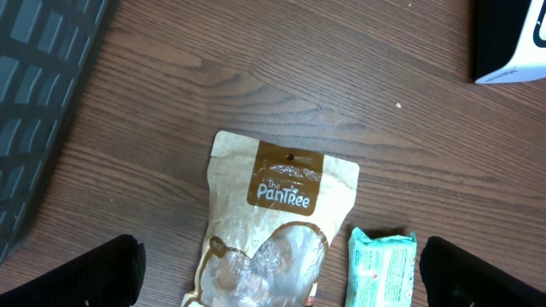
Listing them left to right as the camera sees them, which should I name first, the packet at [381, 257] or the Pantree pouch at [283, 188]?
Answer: the Pantree pouch
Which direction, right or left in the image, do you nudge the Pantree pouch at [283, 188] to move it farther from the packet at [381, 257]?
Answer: left
